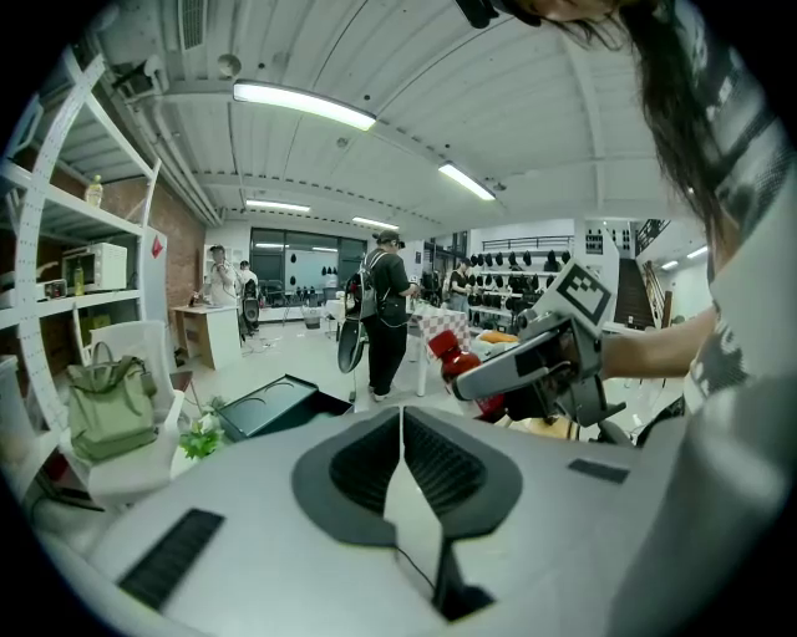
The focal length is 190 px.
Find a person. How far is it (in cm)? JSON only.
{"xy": [386, 316], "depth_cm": 144.6}
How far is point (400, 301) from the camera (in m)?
1.485
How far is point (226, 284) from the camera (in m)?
2.058
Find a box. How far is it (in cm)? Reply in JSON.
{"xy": [264, 404], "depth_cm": 37.7}
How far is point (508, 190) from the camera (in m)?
2.645
